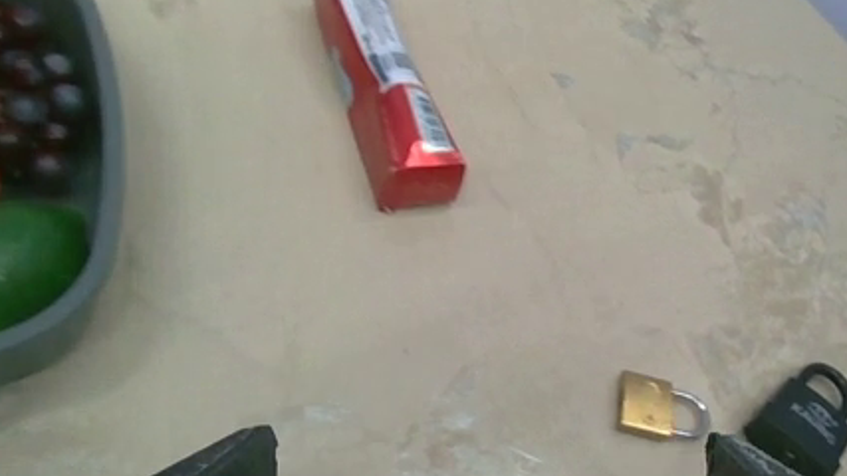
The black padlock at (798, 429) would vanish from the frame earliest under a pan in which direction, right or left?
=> left
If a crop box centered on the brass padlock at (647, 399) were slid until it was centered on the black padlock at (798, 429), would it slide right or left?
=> right
